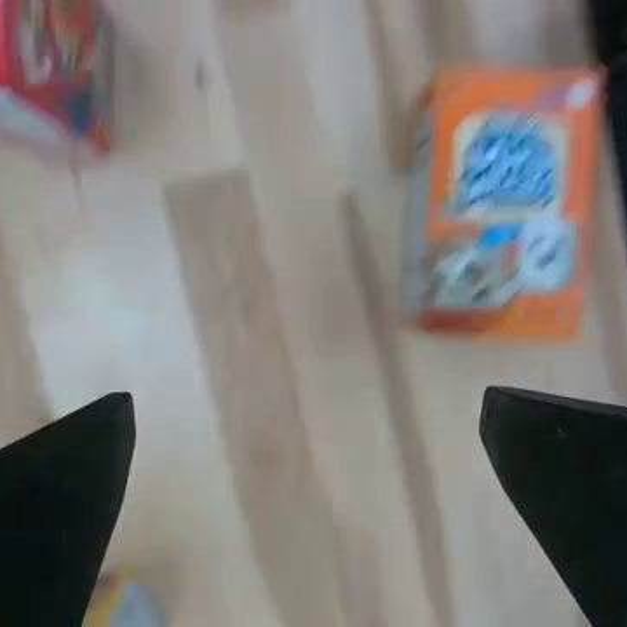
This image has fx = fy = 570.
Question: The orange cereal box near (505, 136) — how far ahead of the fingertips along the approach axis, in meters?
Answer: 0.165 m

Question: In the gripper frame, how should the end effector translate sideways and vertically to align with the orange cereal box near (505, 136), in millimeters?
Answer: Right 101 mm, up 46 mm

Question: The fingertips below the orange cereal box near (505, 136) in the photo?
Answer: Yes

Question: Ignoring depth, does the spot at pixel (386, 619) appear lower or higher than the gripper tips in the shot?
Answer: Lower

